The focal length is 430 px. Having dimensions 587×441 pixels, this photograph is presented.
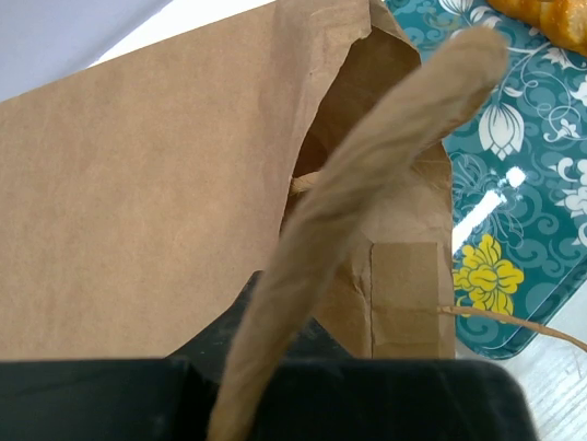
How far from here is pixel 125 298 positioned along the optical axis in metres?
0.183

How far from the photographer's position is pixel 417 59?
172mm

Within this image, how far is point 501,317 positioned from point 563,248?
70 mm

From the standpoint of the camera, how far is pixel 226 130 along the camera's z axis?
0.177 m

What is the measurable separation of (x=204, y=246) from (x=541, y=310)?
251mm

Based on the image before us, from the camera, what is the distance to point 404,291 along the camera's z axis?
0.841 feet

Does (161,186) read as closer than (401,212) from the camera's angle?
Yes

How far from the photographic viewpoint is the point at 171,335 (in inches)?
6.43

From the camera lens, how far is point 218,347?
0.082 metres

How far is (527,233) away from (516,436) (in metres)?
0.324

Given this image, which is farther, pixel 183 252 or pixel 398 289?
pixel 398 289

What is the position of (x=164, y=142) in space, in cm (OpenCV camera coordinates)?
(-5.9, -3.5, 19.6)

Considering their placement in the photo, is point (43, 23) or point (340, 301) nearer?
point (340, 301)

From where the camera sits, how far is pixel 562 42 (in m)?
0.346

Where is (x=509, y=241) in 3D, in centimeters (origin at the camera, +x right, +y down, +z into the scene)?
(16.0, 1.5, 31.5)

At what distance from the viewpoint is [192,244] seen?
6.77 inches

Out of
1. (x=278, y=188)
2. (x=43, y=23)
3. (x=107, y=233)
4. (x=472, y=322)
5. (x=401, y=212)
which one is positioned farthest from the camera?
(x=43, y=23)

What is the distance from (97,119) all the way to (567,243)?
320mm

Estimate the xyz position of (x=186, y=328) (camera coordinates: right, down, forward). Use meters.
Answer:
(-0.040, 0.041, 0.159)

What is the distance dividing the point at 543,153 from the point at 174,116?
283 millimetres

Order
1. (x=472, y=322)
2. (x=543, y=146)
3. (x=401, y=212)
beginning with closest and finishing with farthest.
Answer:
(x=401, y=212)
(x=472, y=322)
(x=543, y=146)

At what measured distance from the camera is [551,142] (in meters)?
0.334

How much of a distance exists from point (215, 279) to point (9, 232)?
0.146 metres
